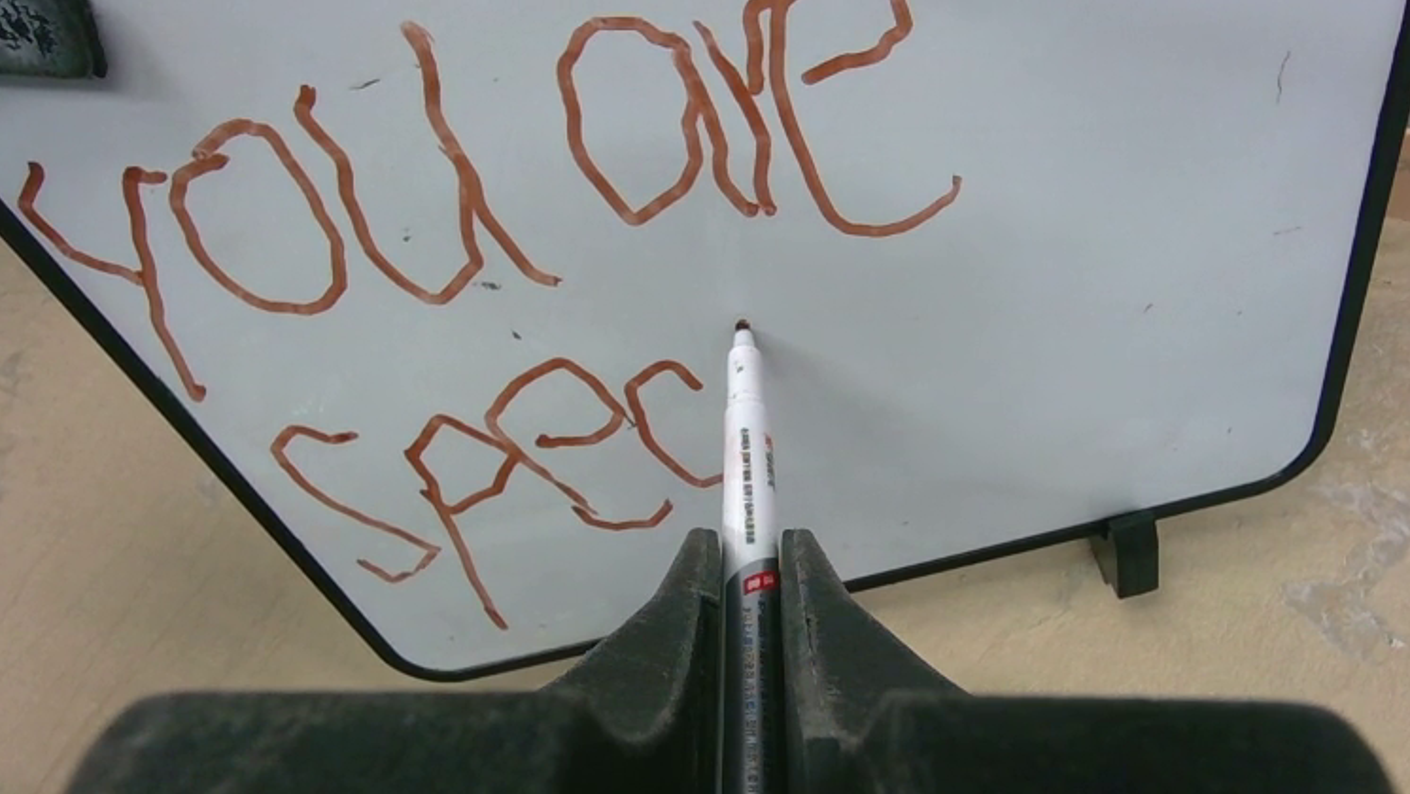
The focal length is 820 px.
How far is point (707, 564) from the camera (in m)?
0.123
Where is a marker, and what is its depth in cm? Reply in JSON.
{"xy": [745, 564], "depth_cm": 12.4}
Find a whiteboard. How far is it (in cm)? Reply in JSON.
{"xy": [395, 218], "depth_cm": 17.7}
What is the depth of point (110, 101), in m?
0.158
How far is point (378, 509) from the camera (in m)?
0.228
